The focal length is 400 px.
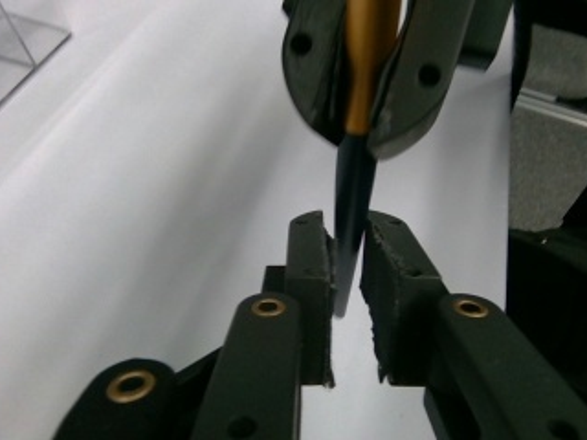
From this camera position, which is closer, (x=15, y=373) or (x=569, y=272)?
(x=15, y=373)

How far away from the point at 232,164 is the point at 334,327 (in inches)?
4.40

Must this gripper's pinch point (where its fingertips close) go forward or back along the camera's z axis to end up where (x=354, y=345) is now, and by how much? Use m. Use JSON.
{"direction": "forward", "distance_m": 0.077}

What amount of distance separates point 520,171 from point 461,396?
4.383 feet

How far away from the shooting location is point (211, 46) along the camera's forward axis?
0.289 m

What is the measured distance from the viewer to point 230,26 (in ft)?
0.994

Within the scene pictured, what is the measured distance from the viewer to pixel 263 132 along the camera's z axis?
0.827 ft

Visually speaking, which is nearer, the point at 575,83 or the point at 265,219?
the point at 265,219

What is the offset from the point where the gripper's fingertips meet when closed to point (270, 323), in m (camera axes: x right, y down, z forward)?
(-0.018, 0.010, -0.045)

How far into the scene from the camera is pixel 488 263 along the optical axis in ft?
0.717

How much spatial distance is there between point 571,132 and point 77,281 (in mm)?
1587

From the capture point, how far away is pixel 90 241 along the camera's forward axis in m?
0.207

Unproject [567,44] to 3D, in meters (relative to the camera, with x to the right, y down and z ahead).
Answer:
(1.162, -0.743, 1.626)

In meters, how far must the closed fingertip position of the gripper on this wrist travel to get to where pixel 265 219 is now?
0.112

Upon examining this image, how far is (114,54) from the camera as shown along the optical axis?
278mm

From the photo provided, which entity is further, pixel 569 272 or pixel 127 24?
pixel 569 272

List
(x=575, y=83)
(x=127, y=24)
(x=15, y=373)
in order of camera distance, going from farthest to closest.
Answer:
(x=575, y=83)
(x=127, y=24)
(x=15, y=373)

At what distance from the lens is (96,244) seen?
0.206 meters

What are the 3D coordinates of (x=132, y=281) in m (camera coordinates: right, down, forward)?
(-0.078, 0.030, 0.198)

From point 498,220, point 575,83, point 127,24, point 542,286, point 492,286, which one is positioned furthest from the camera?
point 575,83

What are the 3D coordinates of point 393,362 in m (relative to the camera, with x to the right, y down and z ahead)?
(0.020, 0.029, 0.080)

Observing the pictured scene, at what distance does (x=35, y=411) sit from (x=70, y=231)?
84mm

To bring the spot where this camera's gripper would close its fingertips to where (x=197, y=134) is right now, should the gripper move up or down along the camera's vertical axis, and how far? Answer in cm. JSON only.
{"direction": "up", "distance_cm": 6.0}

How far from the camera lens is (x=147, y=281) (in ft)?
0.652

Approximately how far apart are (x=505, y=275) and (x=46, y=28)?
13.42 inches

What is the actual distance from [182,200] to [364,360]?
0.418 ft

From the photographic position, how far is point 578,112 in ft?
4.525
